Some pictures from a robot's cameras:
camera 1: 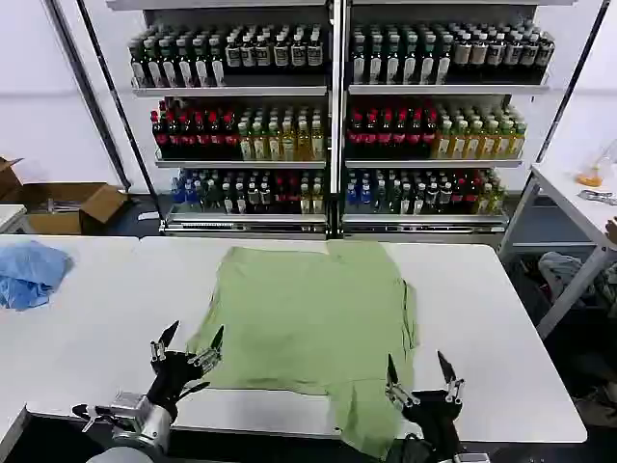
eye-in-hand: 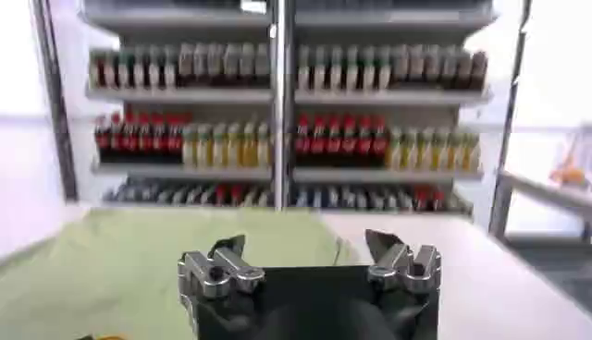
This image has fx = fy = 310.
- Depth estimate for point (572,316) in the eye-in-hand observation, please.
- 31.9 cm.
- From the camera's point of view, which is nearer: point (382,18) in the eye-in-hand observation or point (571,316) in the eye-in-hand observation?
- Point (571,316) in the eye-in-hand observation.
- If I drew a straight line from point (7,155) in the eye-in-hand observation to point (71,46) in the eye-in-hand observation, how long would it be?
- 95.7 cm.
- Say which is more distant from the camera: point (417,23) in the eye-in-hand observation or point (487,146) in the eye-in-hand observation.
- Point (487,146) in the eye-in-hand observation.
